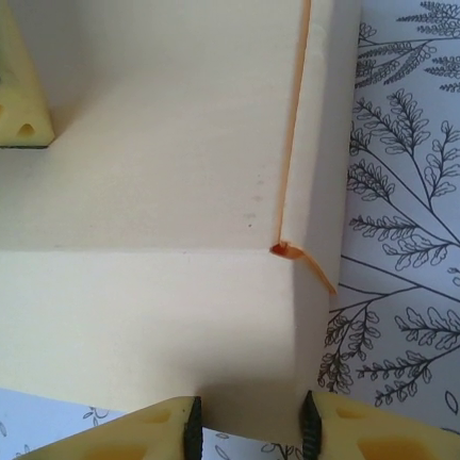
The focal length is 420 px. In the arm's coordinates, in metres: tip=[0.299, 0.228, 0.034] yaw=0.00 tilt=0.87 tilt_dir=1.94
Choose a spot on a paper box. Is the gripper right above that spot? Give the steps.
Paper box: pixel (143, 261)
Going straight down, the gripper lands at: (256, 413)
Error right in the image ≈ -0.016 m
Error up in the image ≈ 0.031 m
Image right, in the arm's axes = (cos(yaw), sin(yaw)) = (cos(0.00), sin(0.00)) = (1.000, 0.000)
Image up, in the arm's axes = (-sin(yaw), cos(yaw)) = (0.000, 1.000)
Move = error right × image right + error up × image up = -0.016 × (1.000, 0.000) + 0.031 × (0.000, 1.000) = (-0.016, 0.031) m
New position = tip + move = (0.299, 0.228) + (-0.016, 0.031) = (0.283, 0.259) m
Distance to move = √((-0.016)² + 0.031²) = 0.035 m
Lined up (within 0.02 m)? 0.035 ≥ 0.02, so no
